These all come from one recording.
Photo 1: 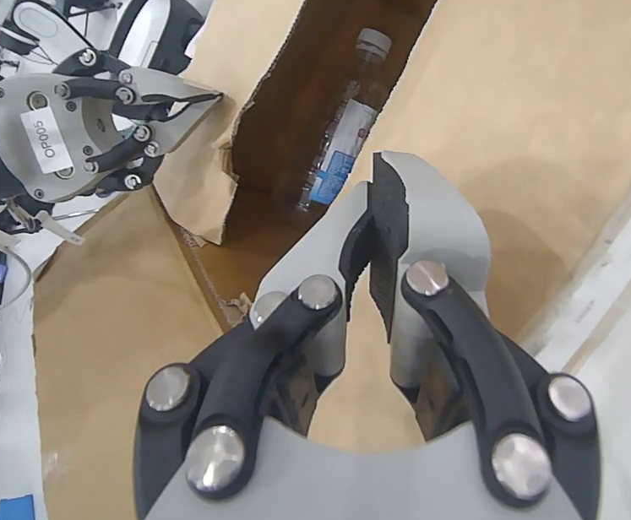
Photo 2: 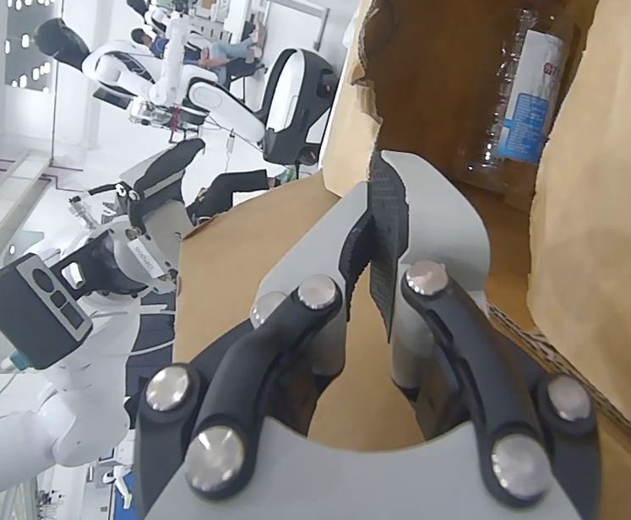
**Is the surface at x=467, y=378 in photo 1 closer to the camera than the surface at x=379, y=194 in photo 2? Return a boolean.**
true

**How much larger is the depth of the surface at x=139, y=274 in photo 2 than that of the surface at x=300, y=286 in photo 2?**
around 0.268 metres

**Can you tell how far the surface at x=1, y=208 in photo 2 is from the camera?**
around 6.587 metres

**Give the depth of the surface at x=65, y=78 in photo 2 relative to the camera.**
around 6.167 metres

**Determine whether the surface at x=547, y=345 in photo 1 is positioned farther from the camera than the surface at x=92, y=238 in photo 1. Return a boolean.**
false

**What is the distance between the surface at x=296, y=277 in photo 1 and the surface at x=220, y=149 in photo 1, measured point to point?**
around 0.185 metres

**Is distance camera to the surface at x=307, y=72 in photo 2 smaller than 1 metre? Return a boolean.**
false

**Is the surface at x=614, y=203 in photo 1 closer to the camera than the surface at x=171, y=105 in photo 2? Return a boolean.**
true

